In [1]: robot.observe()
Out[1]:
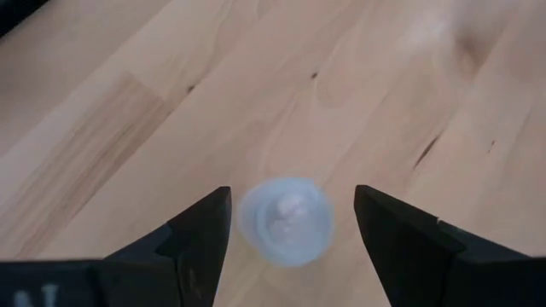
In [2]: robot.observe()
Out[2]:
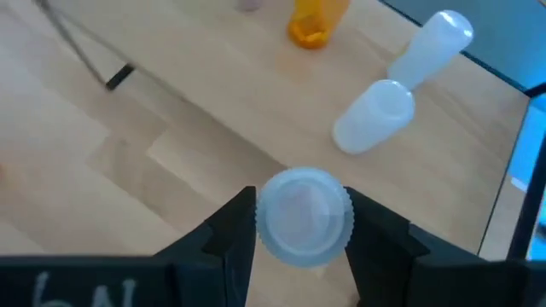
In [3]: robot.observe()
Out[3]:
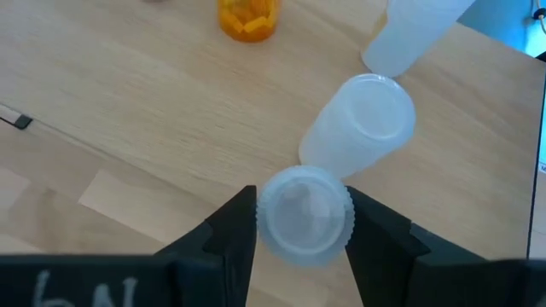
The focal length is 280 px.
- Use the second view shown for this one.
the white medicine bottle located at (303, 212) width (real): 3.1 cm
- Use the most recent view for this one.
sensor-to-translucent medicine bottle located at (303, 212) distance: 8.9 cm
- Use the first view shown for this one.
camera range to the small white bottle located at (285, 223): 15.5 cm
